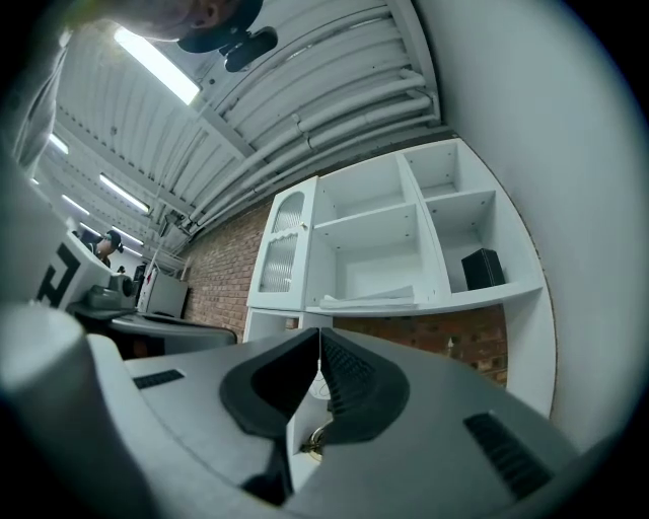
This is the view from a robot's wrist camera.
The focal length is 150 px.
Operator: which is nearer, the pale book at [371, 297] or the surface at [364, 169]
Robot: The pale book at [371, 297]
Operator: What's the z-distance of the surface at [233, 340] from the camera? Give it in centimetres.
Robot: Approx. 10.4 centimetres
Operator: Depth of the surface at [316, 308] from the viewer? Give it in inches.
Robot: Approx. 17.6 inches
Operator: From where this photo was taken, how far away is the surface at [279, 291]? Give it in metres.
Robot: Approx. 0.541 metres
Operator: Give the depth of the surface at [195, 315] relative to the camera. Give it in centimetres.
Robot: Approx. 148.9 centimetres
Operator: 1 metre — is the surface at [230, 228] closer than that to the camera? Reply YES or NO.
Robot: NO
